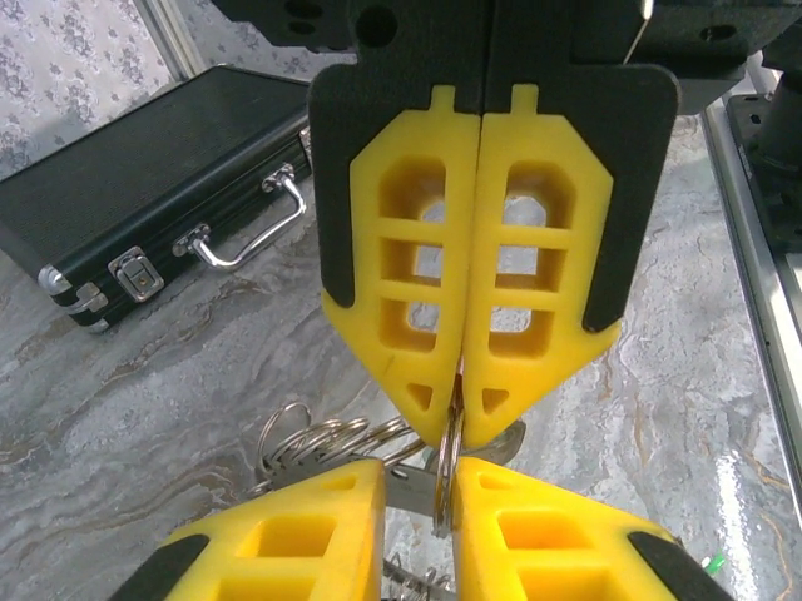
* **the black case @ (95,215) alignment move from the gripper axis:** 24.3 cm left; 3.0 cm down
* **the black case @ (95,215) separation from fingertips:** 38.2 cm
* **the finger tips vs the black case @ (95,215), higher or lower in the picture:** lower
